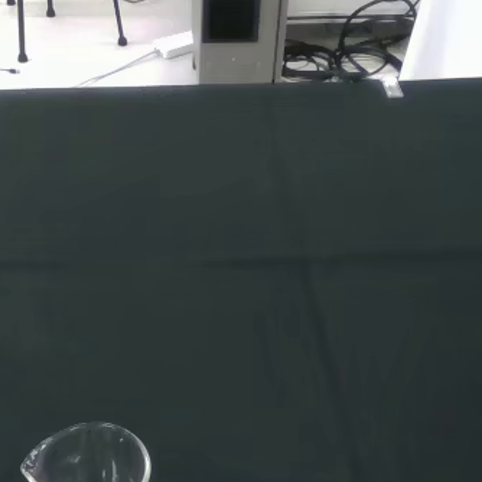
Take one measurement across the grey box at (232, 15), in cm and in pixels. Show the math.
Actual size: about 22.8 cm
Edge pixels: (194, 15), (286, 15)
Apparent size = 286 - 194 = 92 px
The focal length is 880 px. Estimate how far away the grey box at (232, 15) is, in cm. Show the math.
Depth = focal length * actual size / apparent size = 880 * 22.8 / 92 = 218.1 cm
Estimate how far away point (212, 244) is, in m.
0.82
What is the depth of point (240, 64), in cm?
226.1
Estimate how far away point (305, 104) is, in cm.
102.3
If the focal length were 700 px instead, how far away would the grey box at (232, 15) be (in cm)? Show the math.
Depth = focal length * actual size / apparent size = 700 * 22.8 / 92 = 173.5 cm
